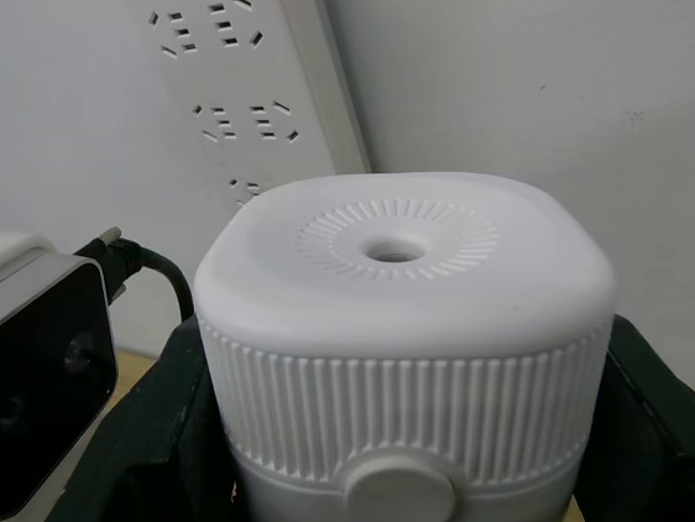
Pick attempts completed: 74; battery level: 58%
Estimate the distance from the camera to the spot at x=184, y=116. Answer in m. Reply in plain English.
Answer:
0.218 m or so.
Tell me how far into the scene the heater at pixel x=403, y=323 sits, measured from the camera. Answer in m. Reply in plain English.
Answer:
Roughly 0.054 m.
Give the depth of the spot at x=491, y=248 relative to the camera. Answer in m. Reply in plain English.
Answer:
It's 0.068 m away.
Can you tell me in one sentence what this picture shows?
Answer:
A white ribbed device with a hole in its top sits between two dark gripper jaws, with a slotted white power strip behind it and a black-fronted device at the left.
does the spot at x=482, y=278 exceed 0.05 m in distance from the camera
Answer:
yes
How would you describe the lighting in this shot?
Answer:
Soft, even and slightly dim
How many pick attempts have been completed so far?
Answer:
74 pick attempts
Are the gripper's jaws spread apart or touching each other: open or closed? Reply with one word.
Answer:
Open
